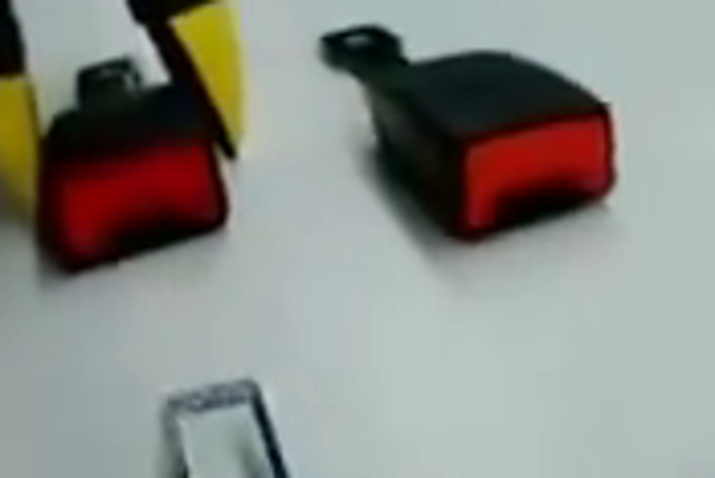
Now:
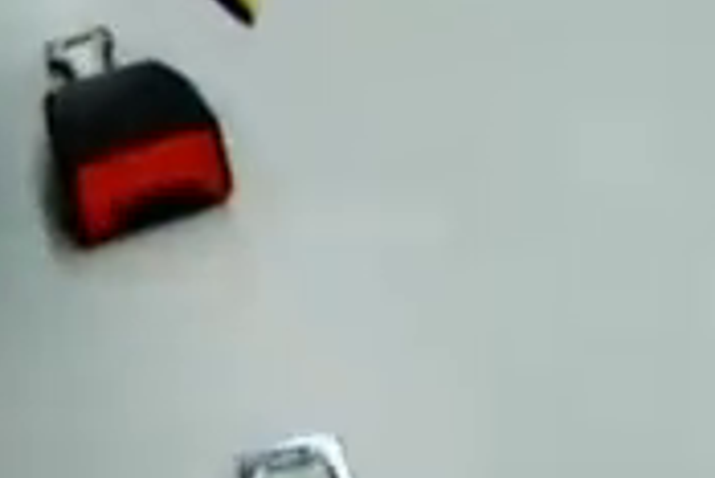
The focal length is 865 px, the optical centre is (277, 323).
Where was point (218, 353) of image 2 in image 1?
[656, 360]
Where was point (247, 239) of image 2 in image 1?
[637, 242]
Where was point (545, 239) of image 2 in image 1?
out of view
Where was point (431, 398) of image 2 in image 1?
out of view
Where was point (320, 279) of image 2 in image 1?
out of view
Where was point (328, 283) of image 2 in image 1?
out of view
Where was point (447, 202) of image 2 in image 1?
out of view
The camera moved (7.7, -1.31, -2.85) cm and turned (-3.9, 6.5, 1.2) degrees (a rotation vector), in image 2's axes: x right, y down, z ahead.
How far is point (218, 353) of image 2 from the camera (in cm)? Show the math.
Same point in image 1: (656, 360)
Lens distortion: too large to triangulate
Depth by eye ≈ 21.3 cm
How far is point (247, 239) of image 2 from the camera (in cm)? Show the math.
Same point in image 1: (637, 242)
Lens distortion: too large to triangulate
Depth by eye ≈ 24.6 cm
